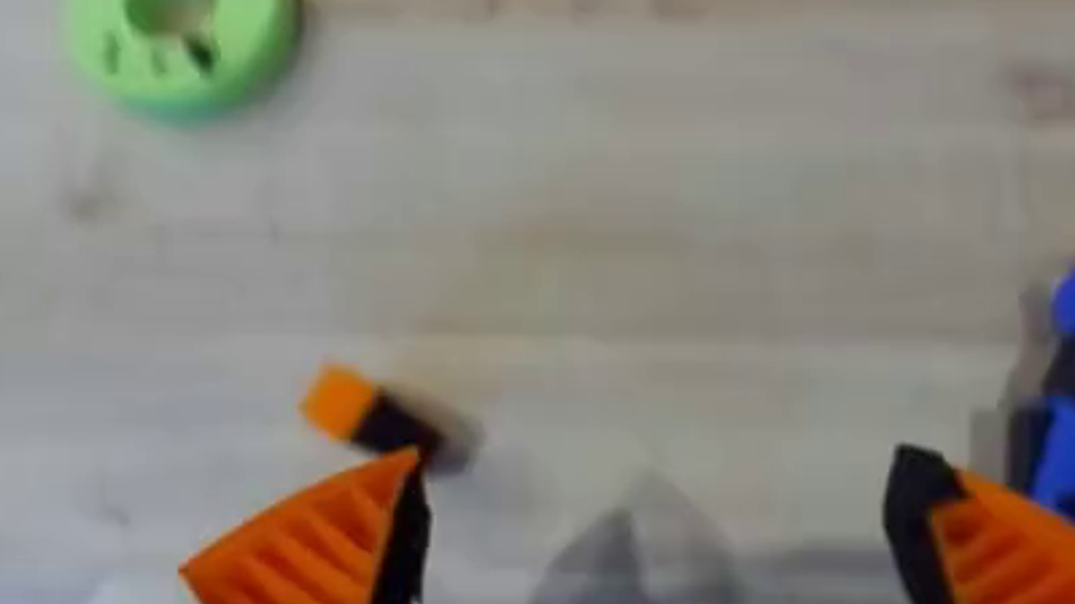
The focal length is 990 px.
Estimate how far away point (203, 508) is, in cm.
36.9
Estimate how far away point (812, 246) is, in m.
0.377
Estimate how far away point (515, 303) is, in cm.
37.8
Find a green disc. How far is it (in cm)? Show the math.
Location: (179, 28)
Endpoints: (68, 41), (292, 41)
Size in the image = 292 - 68 = 224 px
Actual size: about 8.6 cm
Depth = focal length * actual size / size in the image = 990 * 8.6 / 224 = 38.0 cm
